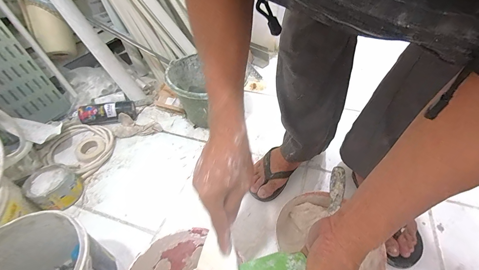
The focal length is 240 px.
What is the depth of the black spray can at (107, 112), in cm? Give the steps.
Edge pixels: (78, 116), (136, 109)
Actual size ≈ 19.9 cm
Size in the image = sqrt((136 - 78)^2 + (116 - 109)^2) = 58 px
Distance = focal length * actual size / size in the image = 240 * 19.9 / 58 = 82.3 cm
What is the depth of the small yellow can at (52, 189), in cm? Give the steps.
Edge pixels: (21, 187), (83, 187)
Actual size ≈ 15.9 cm
Size in the image = 83 - 21 = 62 px
Distance = focal length * actual size / size in the image = 240 * 15.9 / 62 = 61.5 cm
